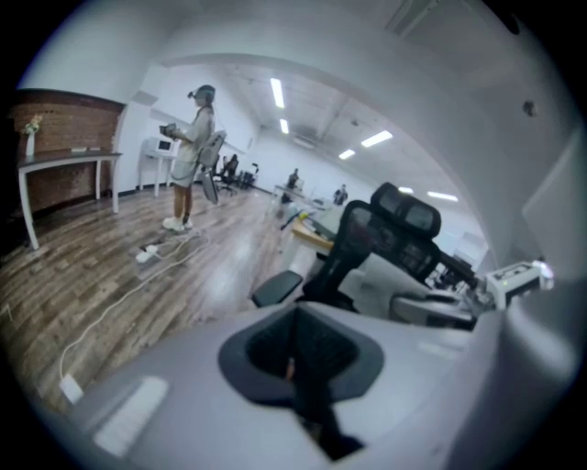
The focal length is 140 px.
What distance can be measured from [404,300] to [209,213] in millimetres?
2597

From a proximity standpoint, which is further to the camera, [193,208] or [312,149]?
[312,149]

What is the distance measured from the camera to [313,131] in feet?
16.139

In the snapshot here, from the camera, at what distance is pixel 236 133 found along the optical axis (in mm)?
3845

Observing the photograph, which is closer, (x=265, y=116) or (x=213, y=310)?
(x=213, y=310)

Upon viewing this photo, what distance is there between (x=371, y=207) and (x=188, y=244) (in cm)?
166.6

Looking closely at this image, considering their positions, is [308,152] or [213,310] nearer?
[213,310]

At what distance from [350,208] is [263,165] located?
6.059 m

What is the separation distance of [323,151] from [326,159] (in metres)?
0.376

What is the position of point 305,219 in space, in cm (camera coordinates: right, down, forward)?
(7.4, -9.8, 84.3)

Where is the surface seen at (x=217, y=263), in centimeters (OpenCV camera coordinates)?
(-74.8, 27.8, 124.1)

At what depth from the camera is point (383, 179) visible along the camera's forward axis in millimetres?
5289

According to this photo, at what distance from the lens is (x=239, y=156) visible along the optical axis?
4.896 metres

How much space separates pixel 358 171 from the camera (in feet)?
17.643

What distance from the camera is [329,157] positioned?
5.361 meters

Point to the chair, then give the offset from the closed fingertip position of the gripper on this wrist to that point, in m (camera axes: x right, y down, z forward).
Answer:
[385,234], offset (0.411, -0.059, 0.452)

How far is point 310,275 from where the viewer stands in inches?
66.13

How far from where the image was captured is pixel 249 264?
56.74 inches
